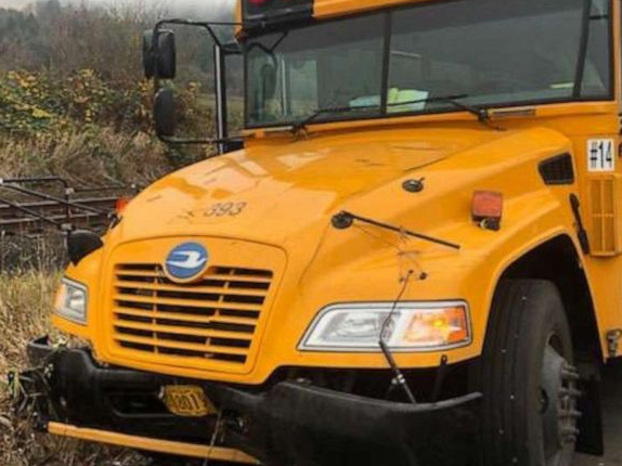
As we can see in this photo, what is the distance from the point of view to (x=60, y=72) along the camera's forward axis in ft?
63.8

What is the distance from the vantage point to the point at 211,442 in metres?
3.17

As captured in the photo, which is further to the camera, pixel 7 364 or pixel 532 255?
pixel 7 364

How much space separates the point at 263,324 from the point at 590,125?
1.91 m

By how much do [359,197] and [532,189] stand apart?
80 centimetres

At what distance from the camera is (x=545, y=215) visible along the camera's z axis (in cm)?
349

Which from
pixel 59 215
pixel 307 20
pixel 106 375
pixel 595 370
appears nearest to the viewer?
pixel 106 375

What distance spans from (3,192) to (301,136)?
11613 millimetres

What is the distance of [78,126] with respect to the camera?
59.3ft

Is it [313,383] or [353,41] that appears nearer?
[313,383]

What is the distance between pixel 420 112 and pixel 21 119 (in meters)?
14.3

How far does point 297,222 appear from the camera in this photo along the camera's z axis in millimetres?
3098

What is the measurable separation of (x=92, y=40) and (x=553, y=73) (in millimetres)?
17662

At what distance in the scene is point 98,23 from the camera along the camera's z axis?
20508 millimetres

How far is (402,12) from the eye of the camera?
4423mm

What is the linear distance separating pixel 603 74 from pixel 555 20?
0.32m

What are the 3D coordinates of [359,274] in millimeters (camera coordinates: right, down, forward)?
(157, 136, 2943)

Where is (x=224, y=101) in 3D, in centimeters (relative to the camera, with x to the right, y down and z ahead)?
(-53, -81, 546)

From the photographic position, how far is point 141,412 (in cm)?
331

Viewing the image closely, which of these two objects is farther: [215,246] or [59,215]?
[59,215]

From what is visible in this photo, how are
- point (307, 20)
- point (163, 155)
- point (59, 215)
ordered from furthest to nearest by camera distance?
point (163, 155)
point (59, 215)
point (307, 20)

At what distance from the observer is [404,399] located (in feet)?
9.37

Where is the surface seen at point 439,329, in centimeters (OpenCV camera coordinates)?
(40, 30, 281)
